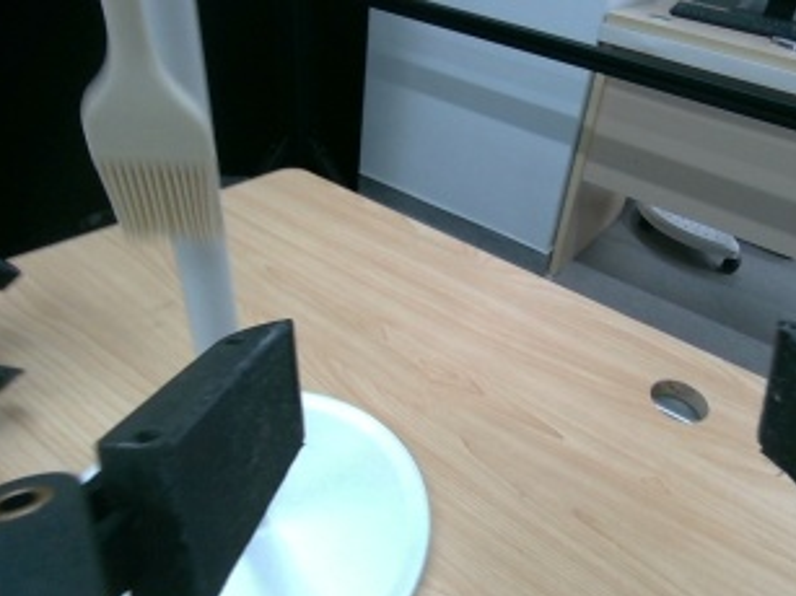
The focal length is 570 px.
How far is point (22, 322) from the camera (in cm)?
44.1
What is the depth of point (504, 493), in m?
0.38
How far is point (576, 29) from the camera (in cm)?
137.7
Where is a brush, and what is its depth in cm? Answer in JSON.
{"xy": [146, 99], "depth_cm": 12.4}
